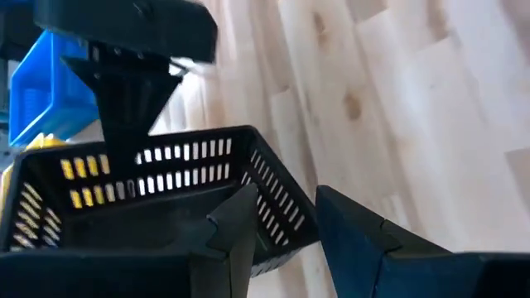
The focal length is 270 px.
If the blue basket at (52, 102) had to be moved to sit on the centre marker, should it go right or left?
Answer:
right
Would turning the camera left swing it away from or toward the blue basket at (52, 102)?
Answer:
toward
